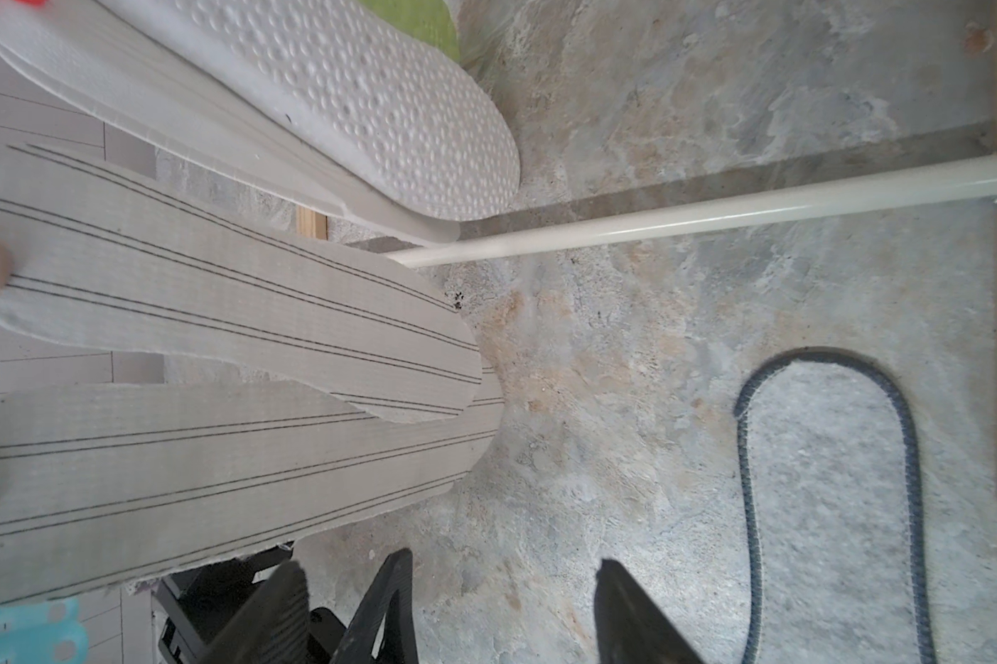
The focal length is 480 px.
**Question:** What is the vertical displacement of the plain pale insole at 138,94 from the gripper axis in the gripper's frame?
**Answer:** 77 mm up

**Question:** Left or right: where is the plain pale insole at 138,94 relative to the jaws?
**Answer:** Left

**Question:** How far does the hand need to go straight ahead to be even with the plain pale insole at 138,94?
**Answer:** Around 97 mm

